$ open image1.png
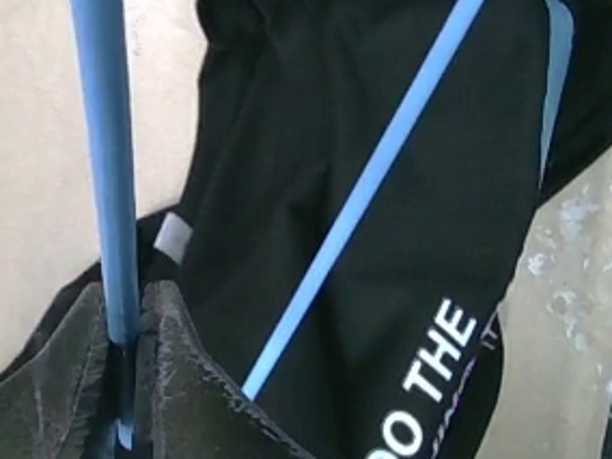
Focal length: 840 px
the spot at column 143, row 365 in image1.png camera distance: 104 mm
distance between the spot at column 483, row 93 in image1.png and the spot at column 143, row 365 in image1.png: 215 mm
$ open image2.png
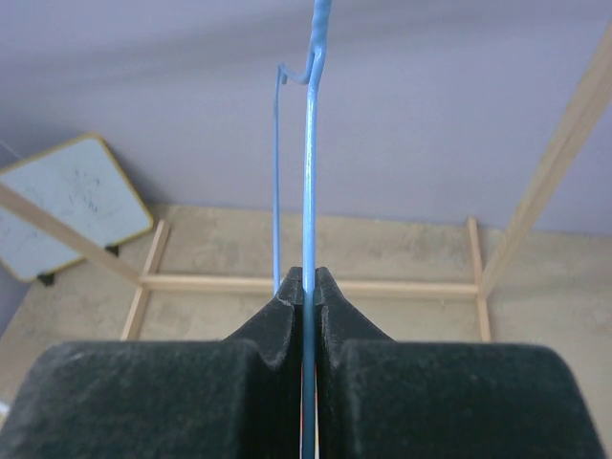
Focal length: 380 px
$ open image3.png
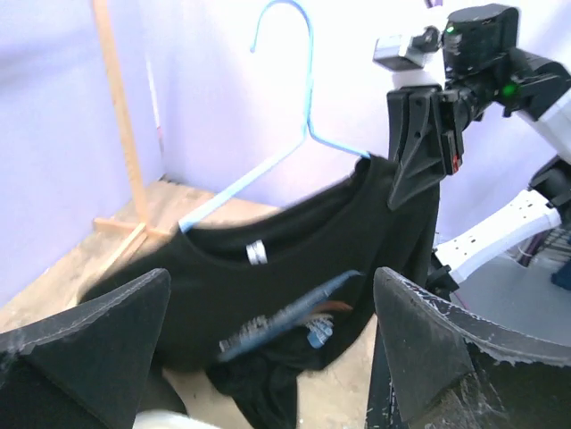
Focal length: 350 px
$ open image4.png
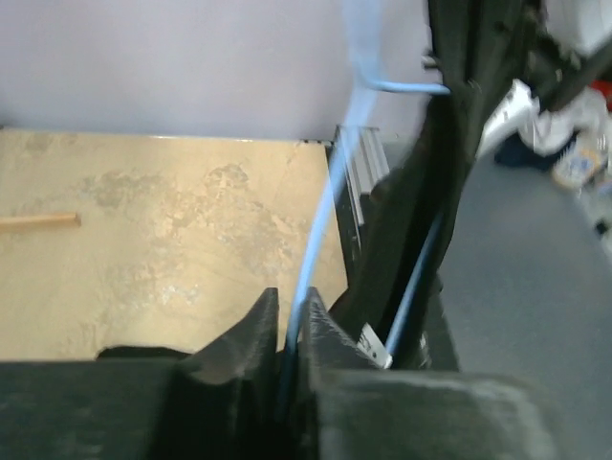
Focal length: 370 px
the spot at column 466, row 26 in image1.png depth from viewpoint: 296 mm
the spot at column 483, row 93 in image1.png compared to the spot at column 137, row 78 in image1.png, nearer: the spot at column 483, row 93 in image1.png
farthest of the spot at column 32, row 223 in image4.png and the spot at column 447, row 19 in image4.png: the spot at column 32, row 223 in image4.png
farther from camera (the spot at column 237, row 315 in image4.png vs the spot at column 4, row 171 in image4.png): the spot at column 4, row 171 in image4.png
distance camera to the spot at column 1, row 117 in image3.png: 599 mm
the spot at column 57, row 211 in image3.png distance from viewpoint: 746 mm
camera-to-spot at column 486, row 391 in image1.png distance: 334 mm
